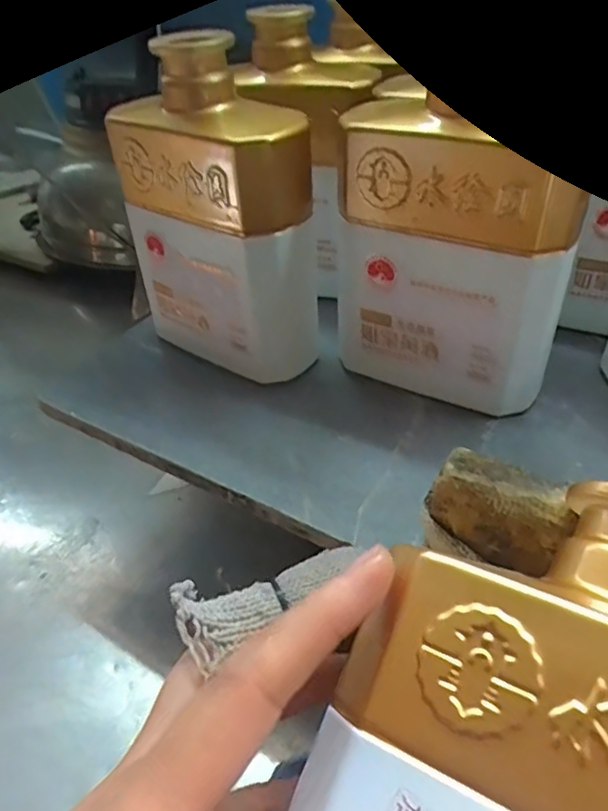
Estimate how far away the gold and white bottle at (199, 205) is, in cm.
32.2
